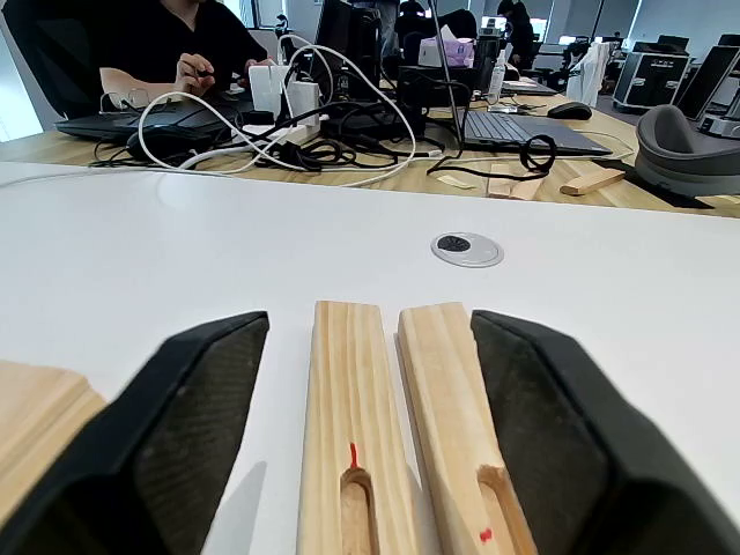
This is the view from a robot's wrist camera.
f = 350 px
distance camera to pixel 401,164 ... 49.2 centimeters
pixel 318,333 to pixel 498,535 dist ... 10.9 centimeters
lens-to-pixel 318,333 distance ... 17.7 centimeters
distance from pixel 436,331 to pixel 406,245 ... 12.8 centimeters
closer: pixel 436,331 or pixel 406,245 ... pixel 436,331
farther from camera (pixel 498,535 vs pixel 282,480) ... pixel 282,480
pixel 306,360 z-depth ... 19.2 centimeters
